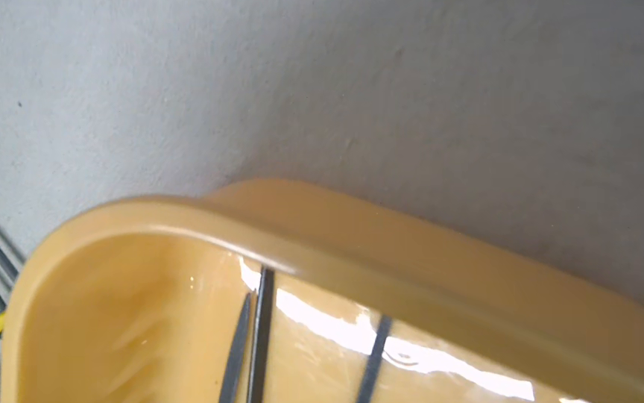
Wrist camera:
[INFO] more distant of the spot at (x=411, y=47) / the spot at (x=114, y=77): the spot at (x=114, y=77)
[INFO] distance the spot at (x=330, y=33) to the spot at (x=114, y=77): 7.2 centimetres
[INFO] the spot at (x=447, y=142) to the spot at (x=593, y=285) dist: 4.4 centimetres
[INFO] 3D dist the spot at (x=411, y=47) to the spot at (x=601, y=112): 4.2 centimetres
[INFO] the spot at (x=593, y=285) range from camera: 13.0 centimetres
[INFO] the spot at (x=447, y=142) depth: 13.3 centimetres
